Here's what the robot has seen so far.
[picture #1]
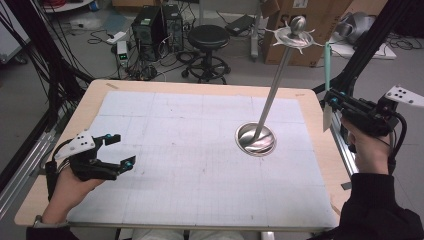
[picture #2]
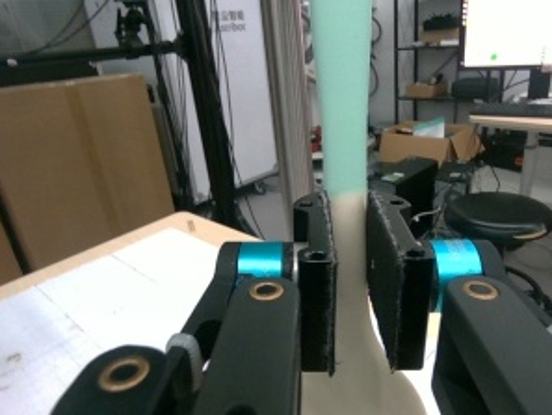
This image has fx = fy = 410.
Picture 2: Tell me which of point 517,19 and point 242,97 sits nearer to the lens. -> point 517,19
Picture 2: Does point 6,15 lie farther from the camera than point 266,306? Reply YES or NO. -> YES
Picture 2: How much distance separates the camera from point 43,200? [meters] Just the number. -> 1.90
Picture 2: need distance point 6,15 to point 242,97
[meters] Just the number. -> 1.24
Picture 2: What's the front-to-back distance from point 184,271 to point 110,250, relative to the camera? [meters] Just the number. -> 0.12
